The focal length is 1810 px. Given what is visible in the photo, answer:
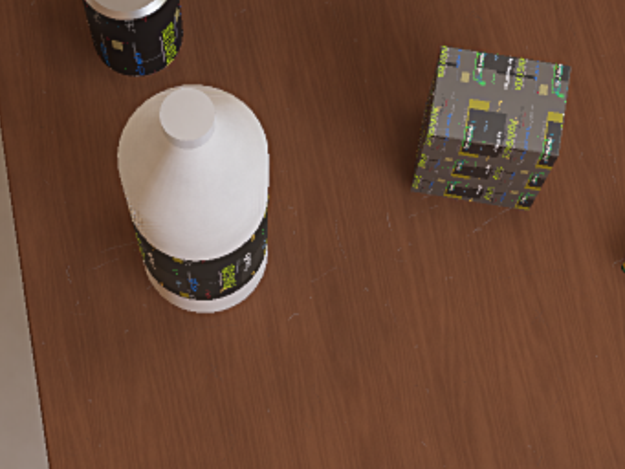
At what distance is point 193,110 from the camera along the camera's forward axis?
0.979m

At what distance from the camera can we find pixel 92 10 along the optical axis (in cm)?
120.2

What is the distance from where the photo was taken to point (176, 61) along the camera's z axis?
1314 mm

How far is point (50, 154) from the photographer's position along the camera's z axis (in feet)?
4.245

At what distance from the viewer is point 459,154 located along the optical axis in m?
1.194
